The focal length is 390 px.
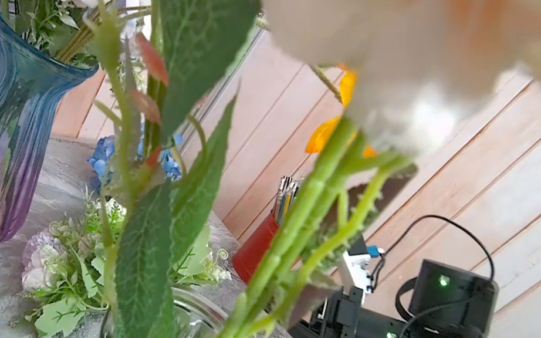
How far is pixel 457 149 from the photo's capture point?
0.715 meters

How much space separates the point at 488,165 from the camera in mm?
698

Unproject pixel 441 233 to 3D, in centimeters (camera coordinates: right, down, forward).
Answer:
(25.6, 10.0, 70.9)

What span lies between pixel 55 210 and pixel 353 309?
0.386 metres

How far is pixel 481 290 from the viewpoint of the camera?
454 mm

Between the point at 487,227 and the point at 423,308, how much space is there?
0.282m

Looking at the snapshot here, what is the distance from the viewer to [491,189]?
69.6cm

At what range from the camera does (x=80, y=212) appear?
1.684 feet

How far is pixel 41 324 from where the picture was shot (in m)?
0.316

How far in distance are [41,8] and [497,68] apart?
1.043 feet

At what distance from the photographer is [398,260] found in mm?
727

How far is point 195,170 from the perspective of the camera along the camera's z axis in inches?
4.02

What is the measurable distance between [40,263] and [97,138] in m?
0.438

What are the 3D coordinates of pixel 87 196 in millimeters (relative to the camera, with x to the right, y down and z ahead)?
(-279, 39, 552)

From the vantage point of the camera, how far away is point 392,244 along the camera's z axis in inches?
28.88

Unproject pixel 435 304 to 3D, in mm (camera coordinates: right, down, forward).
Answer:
(164, 135, 460)
